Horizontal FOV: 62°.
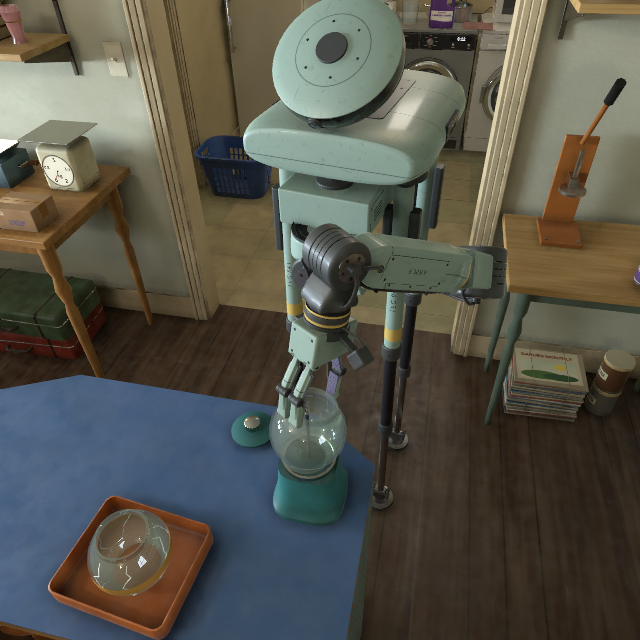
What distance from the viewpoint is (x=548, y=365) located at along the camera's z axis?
6.854 ft

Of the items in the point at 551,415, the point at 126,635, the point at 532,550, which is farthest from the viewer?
the point at 551,415

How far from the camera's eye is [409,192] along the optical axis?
43.24 inches

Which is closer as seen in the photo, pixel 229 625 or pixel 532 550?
pixel 229 625

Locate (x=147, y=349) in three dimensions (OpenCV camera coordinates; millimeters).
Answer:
(-813, 139, 2484)

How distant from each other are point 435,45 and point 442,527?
3202 mm

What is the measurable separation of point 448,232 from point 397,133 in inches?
91.34

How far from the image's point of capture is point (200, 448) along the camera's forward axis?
1036 millimetres

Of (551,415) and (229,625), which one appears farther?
(551,415)

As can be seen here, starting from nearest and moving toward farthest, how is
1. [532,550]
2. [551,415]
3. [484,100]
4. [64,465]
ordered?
[64,465], [532,550], [551,415], [484,100]

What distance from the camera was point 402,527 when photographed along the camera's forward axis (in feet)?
5.888

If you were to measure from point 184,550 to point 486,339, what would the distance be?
1758mm

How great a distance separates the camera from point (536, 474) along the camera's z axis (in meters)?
1.938

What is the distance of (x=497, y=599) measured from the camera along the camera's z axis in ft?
5.296

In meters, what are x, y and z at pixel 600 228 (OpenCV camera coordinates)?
(0.970, -0.317, 1.824)

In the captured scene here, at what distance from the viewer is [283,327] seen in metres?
2.583

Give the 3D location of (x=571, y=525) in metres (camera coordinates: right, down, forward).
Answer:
(0.853, 0.697, 1.788)

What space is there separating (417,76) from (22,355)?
2170 millimetres

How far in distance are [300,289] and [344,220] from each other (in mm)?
191

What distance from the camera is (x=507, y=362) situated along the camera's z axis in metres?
1.865

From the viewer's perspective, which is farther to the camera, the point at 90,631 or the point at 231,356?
the point at 231,356

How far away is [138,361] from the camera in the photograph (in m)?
2.425

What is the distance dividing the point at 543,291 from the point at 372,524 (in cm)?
95.3
